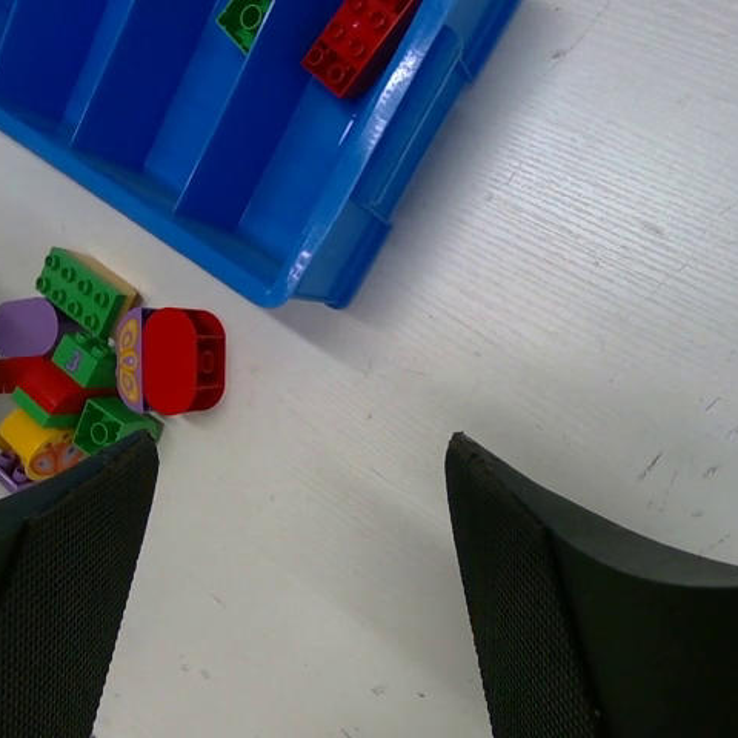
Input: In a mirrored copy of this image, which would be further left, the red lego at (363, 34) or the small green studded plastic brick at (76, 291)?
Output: the red lego
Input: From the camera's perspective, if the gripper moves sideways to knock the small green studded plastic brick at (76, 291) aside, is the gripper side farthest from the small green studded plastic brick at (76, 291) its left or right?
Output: right
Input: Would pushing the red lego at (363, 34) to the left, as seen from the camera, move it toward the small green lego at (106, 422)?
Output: yes
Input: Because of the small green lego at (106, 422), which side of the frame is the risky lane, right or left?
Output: left
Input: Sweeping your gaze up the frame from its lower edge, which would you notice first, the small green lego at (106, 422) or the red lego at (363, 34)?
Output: the small green lego
